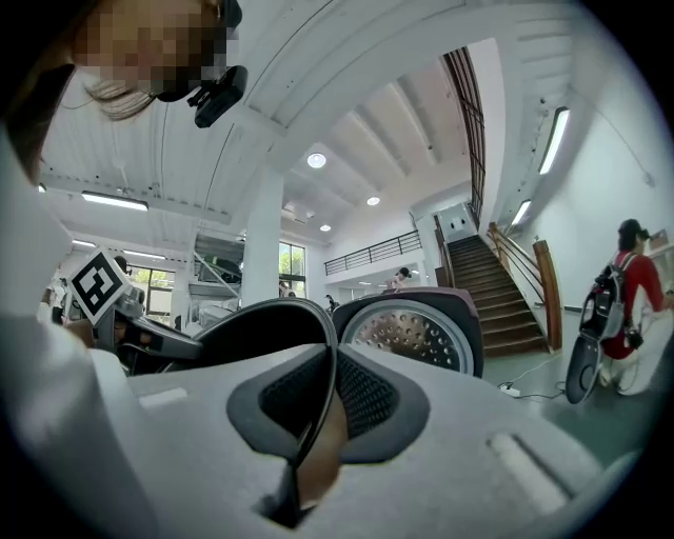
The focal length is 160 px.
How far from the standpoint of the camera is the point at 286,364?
0.245ft

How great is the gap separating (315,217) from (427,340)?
732.7 centimetres

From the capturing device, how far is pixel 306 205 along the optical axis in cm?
633.0

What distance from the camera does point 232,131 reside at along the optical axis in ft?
3.890

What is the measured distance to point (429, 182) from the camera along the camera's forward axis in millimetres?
5107

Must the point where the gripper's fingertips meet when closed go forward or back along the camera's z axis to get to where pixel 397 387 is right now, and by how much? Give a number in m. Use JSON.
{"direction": "back", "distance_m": 0.052}

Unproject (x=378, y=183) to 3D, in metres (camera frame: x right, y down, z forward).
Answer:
(1.795, -3.262, 5.845)

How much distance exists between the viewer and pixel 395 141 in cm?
415.2

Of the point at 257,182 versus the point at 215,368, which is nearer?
the point at 215,368

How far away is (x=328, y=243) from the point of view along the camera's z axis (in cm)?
819.0

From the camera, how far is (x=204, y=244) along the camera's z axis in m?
1.290

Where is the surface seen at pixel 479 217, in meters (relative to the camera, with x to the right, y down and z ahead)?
(4.202, -1.375, 3.532)

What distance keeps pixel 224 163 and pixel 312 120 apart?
1.275 m

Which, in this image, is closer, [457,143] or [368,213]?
[457,143]

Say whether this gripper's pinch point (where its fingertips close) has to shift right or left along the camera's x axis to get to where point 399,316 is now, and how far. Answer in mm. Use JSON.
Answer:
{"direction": "right", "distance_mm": 114}

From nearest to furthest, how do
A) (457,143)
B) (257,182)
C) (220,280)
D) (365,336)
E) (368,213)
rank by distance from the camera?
(365,336)
(220,280)
(257,182)
(457,143)
(368,213)

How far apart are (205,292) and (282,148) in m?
1.633

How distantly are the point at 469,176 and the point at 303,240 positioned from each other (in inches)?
288.90

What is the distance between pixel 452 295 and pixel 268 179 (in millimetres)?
1758

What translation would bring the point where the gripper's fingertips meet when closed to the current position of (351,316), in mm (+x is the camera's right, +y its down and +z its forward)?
(39, 42, 180)

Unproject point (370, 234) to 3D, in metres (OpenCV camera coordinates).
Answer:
(1.577, -1.339, 6.728)

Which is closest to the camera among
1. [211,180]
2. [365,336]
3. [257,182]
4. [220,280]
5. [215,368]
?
[215,368]

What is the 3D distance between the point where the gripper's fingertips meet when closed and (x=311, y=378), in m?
0.028

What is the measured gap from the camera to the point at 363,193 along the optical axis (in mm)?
6219

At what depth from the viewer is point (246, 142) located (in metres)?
1.358

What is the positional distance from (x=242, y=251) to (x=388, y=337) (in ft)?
5.237

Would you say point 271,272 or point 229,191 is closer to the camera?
point 271,272
